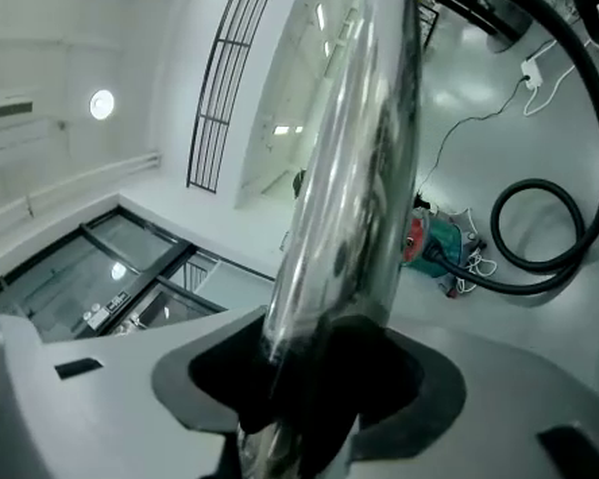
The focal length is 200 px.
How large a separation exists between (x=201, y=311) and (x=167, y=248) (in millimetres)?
1525

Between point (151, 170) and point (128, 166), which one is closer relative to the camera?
point (128, 166)

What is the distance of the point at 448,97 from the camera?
1396 millimetres

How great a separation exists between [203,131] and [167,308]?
135.39 inches

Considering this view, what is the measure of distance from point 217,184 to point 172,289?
245.2cm

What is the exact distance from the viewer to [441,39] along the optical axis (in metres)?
1.607

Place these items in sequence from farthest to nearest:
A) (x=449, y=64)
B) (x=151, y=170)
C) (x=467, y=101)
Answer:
(x=151, y=170)
(x=449, y=64)
(x=467, y=101)

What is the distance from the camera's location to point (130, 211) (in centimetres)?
352.5

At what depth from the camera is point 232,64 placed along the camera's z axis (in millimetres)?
2924

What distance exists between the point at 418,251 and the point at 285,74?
4639 millimetres

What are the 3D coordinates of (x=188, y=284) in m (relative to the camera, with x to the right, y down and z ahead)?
(-1.746, 0.733, 3.022)

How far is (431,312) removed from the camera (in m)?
1.079

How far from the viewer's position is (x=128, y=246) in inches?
122.17

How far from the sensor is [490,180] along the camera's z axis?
839 millimetres

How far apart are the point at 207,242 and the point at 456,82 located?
4.102 meters

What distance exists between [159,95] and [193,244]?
11.627 feet

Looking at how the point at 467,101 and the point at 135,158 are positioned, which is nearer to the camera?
the point at 467,101

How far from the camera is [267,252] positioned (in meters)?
3.660

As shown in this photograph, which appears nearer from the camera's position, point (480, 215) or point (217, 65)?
point (480, 215)

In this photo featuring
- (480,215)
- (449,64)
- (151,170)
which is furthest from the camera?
(151,170)

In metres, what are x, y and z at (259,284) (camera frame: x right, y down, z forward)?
(-0.681, 0.769, 3.478)

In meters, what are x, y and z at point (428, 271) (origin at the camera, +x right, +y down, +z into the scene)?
(0.688, 0.190, 0.988)

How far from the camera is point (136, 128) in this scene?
11.801 feet
